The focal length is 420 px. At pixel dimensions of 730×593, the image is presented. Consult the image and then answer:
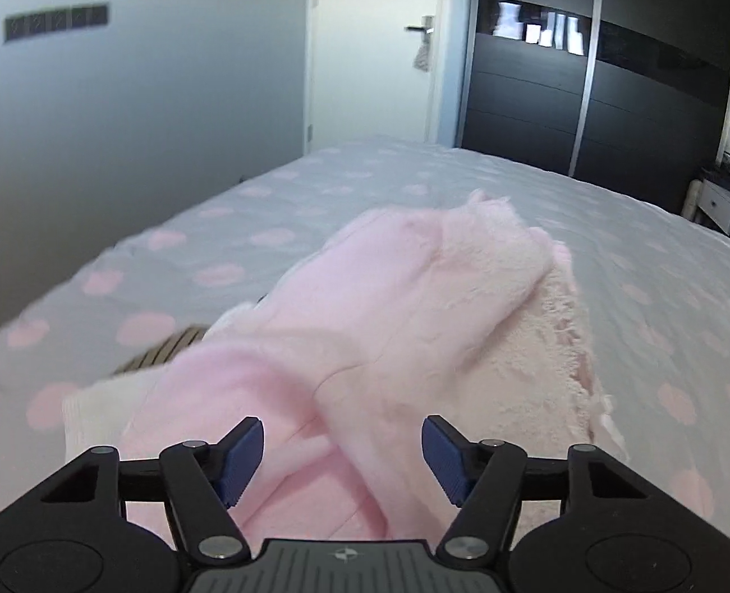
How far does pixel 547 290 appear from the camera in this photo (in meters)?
0.269

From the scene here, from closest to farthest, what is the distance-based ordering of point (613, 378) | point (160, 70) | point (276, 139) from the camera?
point (613, 378)
point (160, 70)
point (276, 139)

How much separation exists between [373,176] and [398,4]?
1.622m

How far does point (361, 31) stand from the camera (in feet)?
6.803

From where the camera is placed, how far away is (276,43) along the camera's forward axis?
193.1 cm

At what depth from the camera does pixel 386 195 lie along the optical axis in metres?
0.914

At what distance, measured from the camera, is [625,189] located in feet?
6.549

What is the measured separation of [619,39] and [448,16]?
952mm

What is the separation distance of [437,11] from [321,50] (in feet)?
2.376

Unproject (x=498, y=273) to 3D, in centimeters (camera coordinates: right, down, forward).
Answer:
(8.5, -1.5, 25.8)

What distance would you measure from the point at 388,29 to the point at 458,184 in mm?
1567

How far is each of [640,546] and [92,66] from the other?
5.277ft

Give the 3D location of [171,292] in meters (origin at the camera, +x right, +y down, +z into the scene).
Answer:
(-0.261, -0.009, 0.531)

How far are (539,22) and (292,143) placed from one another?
5.277 ft

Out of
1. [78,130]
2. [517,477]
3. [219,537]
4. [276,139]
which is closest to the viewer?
[219,537]

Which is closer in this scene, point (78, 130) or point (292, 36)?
point (78, 130)

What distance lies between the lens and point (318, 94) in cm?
234.9

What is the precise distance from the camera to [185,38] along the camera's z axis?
1.375 meters

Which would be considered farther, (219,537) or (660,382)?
(660,382)

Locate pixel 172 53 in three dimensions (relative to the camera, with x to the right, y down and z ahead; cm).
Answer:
(-74.5, -98.4, 134.7)

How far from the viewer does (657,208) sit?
4.129ft

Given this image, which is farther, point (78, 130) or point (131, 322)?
point (78, 130)

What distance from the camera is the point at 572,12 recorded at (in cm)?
167.6
